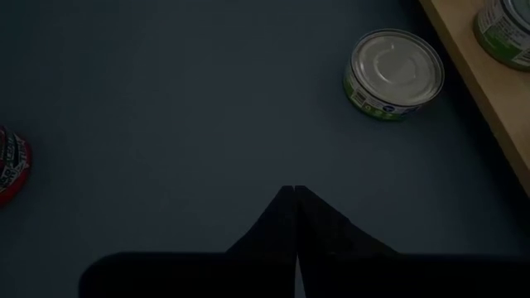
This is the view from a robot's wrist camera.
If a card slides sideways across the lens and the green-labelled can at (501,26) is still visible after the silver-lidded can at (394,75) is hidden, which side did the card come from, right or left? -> left
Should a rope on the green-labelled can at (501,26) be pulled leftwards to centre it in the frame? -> yes
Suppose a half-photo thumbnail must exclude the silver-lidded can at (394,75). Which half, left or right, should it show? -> left
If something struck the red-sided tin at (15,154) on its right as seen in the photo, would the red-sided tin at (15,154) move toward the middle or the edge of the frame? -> the edge
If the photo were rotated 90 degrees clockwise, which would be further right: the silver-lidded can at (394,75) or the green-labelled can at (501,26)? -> the green-labelled can
